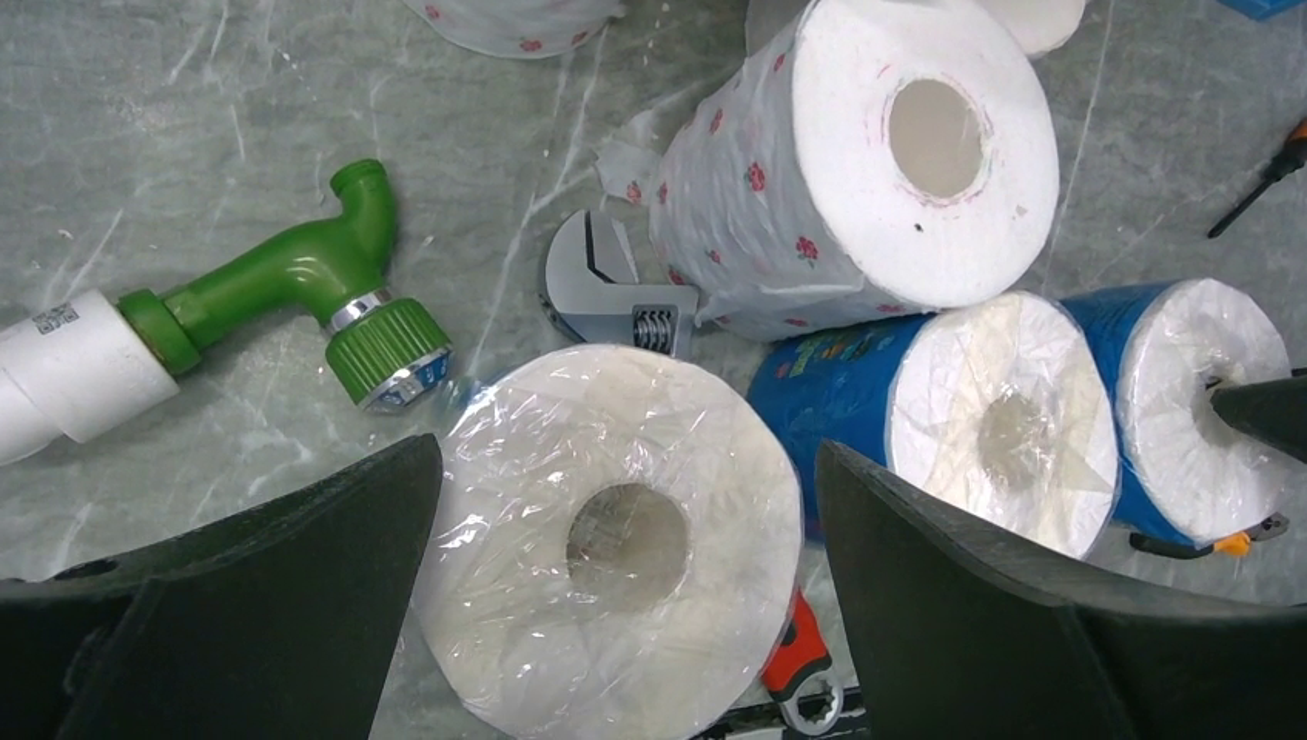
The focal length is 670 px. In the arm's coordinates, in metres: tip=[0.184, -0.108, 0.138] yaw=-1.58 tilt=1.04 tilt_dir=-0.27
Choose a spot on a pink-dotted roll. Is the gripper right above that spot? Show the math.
Pink-dotted roll: pixel (520, 30)
Spot straight below the gripper: (586, 449)
Error right in the image ≈ -0.005 m
Error up in the image ≈ 0.162 m
Image right, in the arm's axes = (cos(yaw), sin(yaw)) = (cos(-1.58), sin(-1.58)) = (-0.009, -1.000)
Image up, in the arm's axes = (-sin(yaw), cos(yaw)) = (1.000, -0.009)
Move = error right × image right + error up × image up = -0.005 × (-0.009, -1.000) + 0.162 × (1.000, -0.009) = (0.162, 0.004) m
New position = tip + move = (0.184, -0.108) + (0.162, 0.004) = (0.346, -0.104) m
Length of the move = √(0.162² + 0.004²) = 0.162 m
Lined up (within 0.02 m)? 0.162 ≥ 0.02, so no
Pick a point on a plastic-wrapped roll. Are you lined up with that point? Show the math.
Plastic-wrapped roll: pixel (856, 199)
Spot straight below the gripper: (586, 449)
Error right in the image ≈ 0.077 m
Error up in the image ≈ 0.075 m
Image right, in the arm's axes = (cos(yaw), sin(yaw)) = (cos(-1.58), sin(-1.58)) = (-0.009, -1.000)
Image up, in the arm's axes = (-sin(yaw), cos(yaw)) = (1.000, -0.009)
Move = error right × image right + error up × image up = 0.077 × (-0.009, -1.000) + 0.075 × (1.000, -0.009) = (0.074, -0.078) m
New position = tip + move = (0.184, -0.108) + (0.074, -0.078) = (0.258, -0.186) m
Length of the move = √(0.074² + (-0.078)²) = 0.108 m
Lined up (within 0.02 m)? 0.108 ≥ 0.02, so no
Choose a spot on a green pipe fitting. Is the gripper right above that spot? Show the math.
Green pipe fitting: pixel (315, 269)
Spot straight below the gripper: (586, 449)
Error right in the image ≈ -0.072 m
Error up in the image ≈ 0.058 m
Image right, in the arm's axes = (cos(yaw), sin(yaw)) = (cos(-1.58), sin(-1.58)) = (-0.009, -1.000)
Image up, in the arm's axes = (-sin(yaw), cos(yaw)) = (1.000, -0.009)
Move = error right × image right + error up × image up = -0.072 × (-0.009, -1.000) + 0.058 × (1.000, -0.009) = (0.059, 0.071) m
New position = tip + move = (0.184, -0.108) + (0.059, 0.071) = (0.243, -0.037) m
Length of the move = √(0.059² + 0.071²) = 0.092 m
Lined up (within 0.02 m)? 0.092 ≥ 0.02, so no
